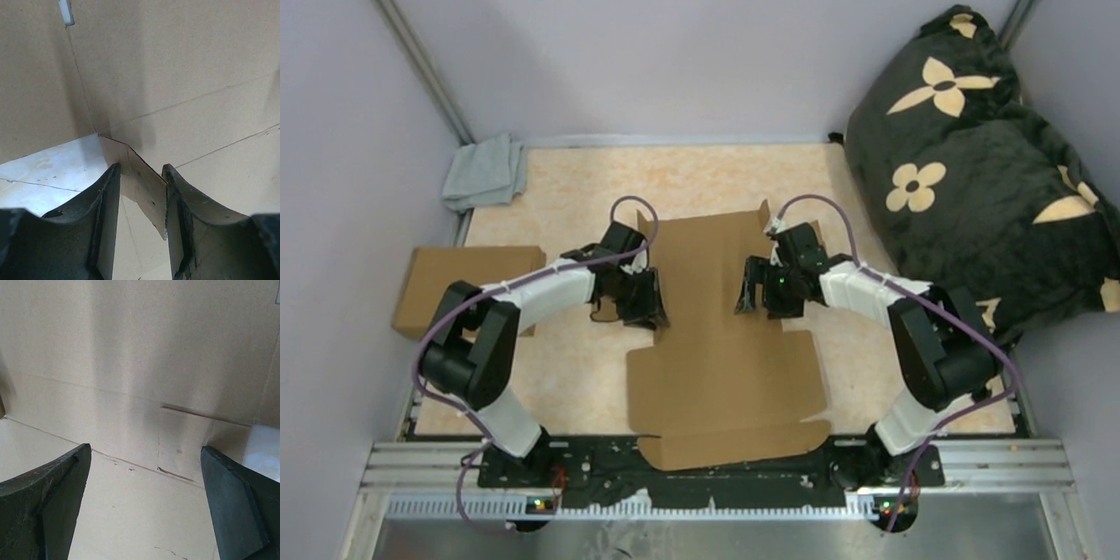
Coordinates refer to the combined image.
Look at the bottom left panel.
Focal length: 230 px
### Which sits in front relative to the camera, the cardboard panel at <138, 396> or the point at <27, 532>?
point at <27, 532>

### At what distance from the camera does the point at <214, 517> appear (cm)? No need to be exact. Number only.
12

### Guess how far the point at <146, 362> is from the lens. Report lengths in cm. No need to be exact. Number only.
15

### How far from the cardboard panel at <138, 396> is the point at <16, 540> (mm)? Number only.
112

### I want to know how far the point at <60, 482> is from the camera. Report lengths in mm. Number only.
99

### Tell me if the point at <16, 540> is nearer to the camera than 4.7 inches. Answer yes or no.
yes

